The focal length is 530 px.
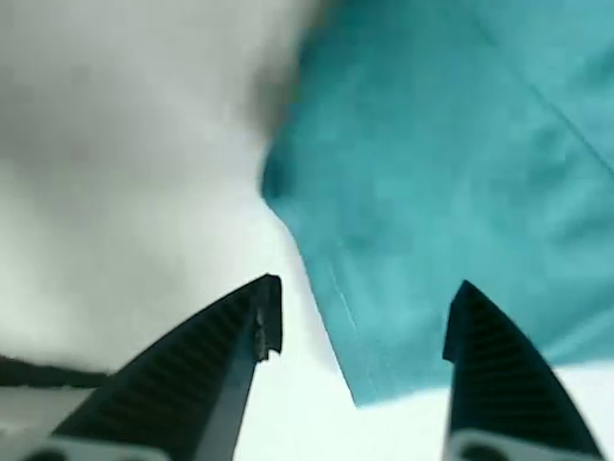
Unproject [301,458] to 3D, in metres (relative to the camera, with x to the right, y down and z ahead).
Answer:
(-0.002, 0.085, 0.204)

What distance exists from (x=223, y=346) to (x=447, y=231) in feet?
0.254

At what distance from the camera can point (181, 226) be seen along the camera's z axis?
0.523 feet

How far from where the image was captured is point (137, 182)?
15.3cm

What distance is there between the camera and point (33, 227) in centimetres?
16.3

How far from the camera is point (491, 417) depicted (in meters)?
0.086

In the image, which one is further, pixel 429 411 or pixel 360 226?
pixel 429 411

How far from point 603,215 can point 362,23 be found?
8.5cm

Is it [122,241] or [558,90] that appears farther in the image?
[122,241]

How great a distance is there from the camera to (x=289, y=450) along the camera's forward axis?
0.203 metres

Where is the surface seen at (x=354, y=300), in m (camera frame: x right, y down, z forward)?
(0.015, 0.022, 0.167)

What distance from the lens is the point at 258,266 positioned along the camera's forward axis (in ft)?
0.539

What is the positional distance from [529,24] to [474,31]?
0.042ft

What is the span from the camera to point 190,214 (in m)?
0.157

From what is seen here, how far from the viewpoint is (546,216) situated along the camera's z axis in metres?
0.149

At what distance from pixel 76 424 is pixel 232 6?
0.318ft

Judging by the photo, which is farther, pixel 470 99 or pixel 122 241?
pixel 122 241

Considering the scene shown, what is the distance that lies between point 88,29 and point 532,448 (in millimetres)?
132

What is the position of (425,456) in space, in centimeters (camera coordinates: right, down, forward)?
(4.3, 8.3, 19.8)

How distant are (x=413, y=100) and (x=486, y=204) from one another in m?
0.037

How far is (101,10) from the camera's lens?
131mm
